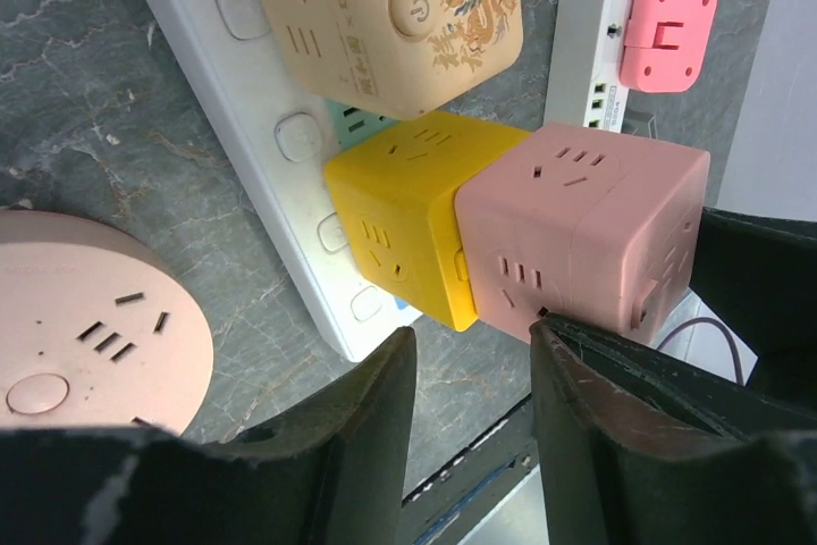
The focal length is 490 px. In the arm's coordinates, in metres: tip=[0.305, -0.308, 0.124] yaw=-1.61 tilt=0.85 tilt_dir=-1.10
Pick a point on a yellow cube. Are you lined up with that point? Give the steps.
Yellow cube: pixel (409, 216)
Going straight down, the gripper lands at: (326, 250)
Offset right in the image ≈ 0.006 m
Offset up in the image ≈ 0.027 m
Image right, in the arm's axes = (cos(yaw), sin(yaw)) = (cos(-1.61), sin(-1.61)) = (-0.039, -0.999)
Image up, in the arm's axes = (-sin(yaw), cos(yaw)) = (0.999, -0.039)
Move = offset right × image right + offset up × image up = 0.006 × (-0.039, -0.999) + 0.027 × (0.999, -0.039) = (0.027, -0.007) m
Target = tip + move = (0.305, -0.308) + (0.027, -0.007) = (0.332, -0.315) m
Length of the move = √(0.027² + (-0.007)²) = 0.028 m
Lined up (within 0.02 m)? 0.028 ≥ 0.02, so no
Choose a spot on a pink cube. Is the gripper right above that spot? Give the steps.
Pink cube: pixel (579, 239)
Going straight down, the gripper lands at: (326, 250)
Offset right in the image ≈ 0.018 m
Offset up in the image ≈ 0.034 m
Image right, in the arm's axes = (cos(yaw), sin(yaw)) = (cos(-1.61), sin(-1.61)) = (-0.039, -0.999)
Image up, in the arm's axes = (-sin(yaw), cos(yaw)) = (0.999, -0.039)
Move = offset right × image right + offset up × image up = 0.018 × (-0.039, -0.999) + 0.034 × (0.999, -0.039) = (0.033, -0.019) m
Target = tip + move = (0.305, -0.308) + (0.033, -0.019) = (0.338, -0.327) m
Length of the move = √(0.033² + (-0.019)²) = 0.038 m
Lined up (within 0.02 m)? 0.038 ≥ 0.02, so no
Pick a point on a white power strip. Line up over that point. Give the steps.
White power strip: pixel (261, 125)
Going straight down, the gripper lands at: (326, 250)
Offset right in the image ≈ -0.017 m
Offset up in the image ≈ 0.053 m
Image right, in the arm's axes = (cos(yaw), sin(yaw)) = (cos(-1.61), sin(-1.61)) = (-0.039, -0.999)
Image up, in the arm's axes = (-sin(yaw), cos(yaw)) = (0.999, -0.039)
Move = offset right × image right + offset up × image up = -0.017 × (-0.039, -0.999) + 0.053 × (0.999, -0.039) = (0.054, 0.015) m
Target = tip + move = (0.305, -0.308) + (0.054, 0.015) = (0.359, -0.293) m
Length of the move = √(0.054² + 0.015²) = 0.056 m
Lined up before moving (within 0.02 m)? 0.056 ≥ 0.02, so no
